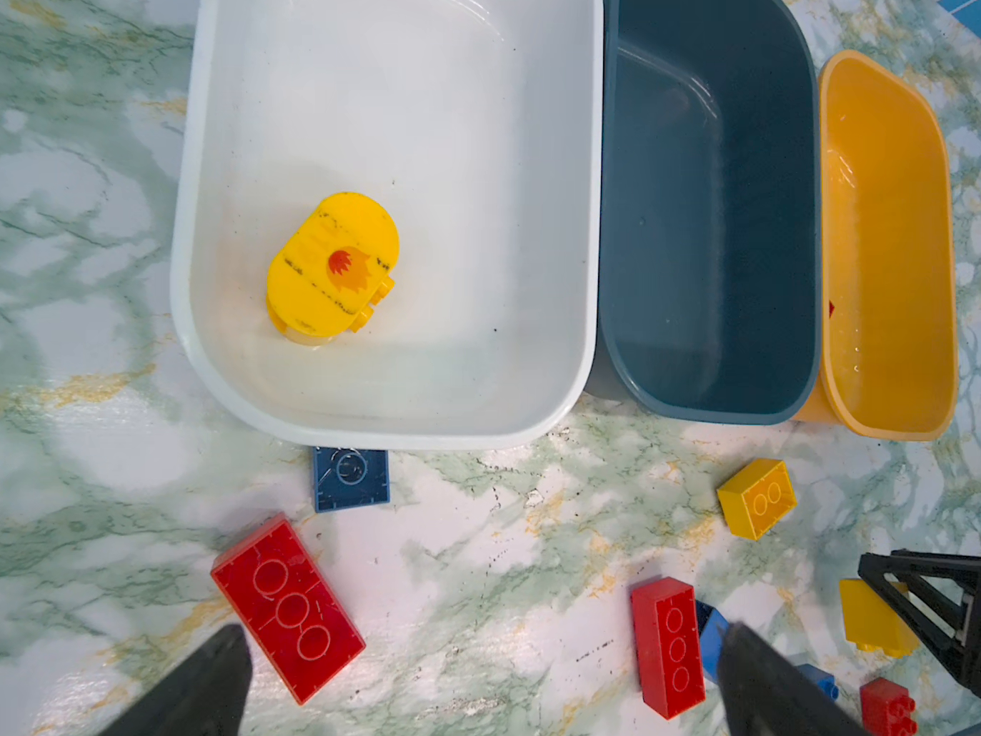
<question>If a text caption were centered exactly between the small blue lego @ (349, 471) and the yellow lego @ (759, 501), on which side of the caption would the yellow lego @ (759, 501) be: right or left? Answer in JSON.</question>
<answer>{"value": "right"}</answer>
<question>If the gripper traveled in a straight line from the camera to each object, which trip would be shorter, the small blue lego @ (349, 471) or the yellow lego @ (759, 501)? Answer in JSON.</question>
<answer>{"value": "the small blue lego"}</answer>
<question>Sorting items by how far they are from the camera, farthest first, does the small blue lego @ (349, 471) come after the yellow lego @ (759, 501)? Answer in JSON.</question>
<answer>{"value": "yes"}</answer>
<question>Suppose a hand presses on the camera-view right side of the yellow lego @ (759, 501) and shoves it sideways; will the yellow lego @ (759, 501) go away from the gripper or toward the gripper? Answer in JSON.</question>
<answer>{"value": "toward the gripper"}</answer>
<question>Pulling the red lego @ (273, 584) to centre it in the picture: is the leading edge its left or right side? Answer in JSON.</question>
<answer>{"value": "right"}</answer>
